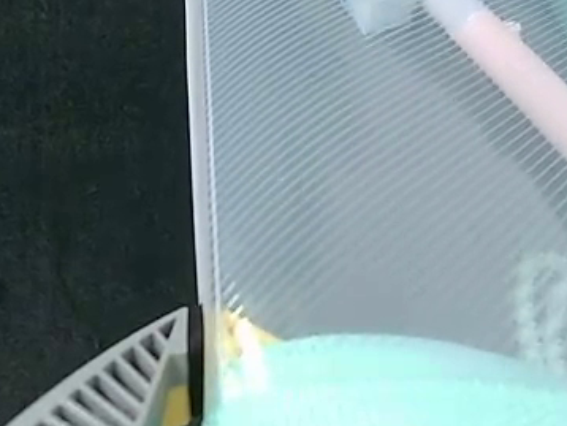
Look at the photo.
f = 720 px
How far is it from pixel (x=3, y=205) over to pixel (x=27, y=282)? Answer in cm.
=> 2.7 cm.
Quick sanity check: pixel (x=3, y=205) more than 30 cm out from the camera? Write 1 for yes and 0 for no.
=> 0
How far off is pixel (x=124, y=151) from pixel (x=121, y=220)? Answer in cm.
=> 2.4 cm.
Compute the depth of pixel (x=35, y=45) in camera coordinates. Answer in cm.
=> 23.7 cm.
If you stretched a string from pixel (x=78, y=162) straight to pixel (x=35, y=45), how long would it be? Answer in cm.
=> 4.2 cm.
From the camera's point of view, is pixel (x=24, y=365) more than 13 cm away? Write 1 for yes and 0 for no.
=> 1
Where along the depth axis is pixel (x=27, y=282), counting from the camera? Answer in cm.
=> 23.8 cm.
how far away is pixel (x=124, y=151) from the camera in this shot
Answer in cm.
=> 24.0 cm.
